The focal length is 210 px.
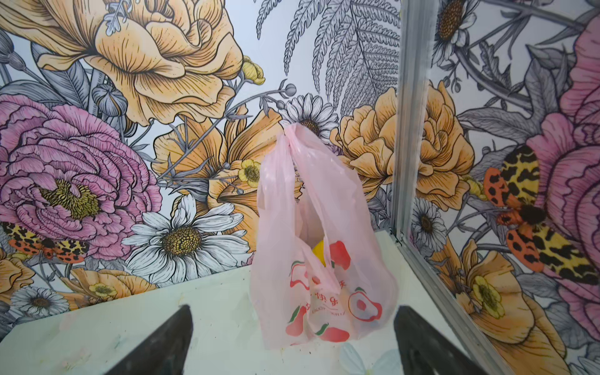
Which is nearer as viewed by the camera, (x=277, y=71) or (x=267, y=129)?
(x=277, y=71)

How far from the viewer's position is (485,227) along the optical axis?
13.24 inches

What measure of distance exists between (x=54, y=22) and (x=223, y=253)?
1.619ft

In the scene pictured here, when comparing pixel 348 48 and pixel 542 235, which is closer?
pixel 542 235

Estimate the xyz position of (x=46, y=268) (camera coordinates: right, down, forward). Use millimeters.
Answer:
(-619, 161, 525)

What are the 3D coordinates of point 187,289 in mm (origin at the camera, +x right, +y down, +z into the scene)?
(-291, 233, 576)

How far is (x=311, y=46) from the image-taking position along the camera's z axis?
14.31 inches

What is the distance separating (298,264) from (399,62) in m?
0.390

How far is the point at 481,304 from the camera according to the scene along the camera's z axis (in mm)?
385

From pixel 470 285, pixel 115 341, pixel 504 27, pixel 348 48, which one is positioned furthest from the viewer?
pixel 115 341

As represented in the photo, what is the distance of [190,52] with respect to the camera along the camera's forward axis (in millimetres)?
347

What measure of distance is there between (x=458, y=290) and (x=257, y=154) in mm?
499

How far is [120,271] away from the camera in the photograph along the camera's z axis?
1.837ft

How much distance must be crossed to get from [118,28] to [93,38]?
0.137ft

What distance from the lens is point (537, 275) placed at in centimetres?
27.6

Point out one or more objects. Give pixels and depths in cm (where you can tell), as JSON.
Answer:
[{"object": "yellow fruit", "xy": [319, 252]}, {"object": "metal post", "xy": [408, 130], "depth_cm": 43.6}]

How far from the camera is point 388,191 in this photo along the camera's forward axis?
1.797 ft

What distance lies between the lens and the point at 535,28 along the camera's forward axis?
0.219m
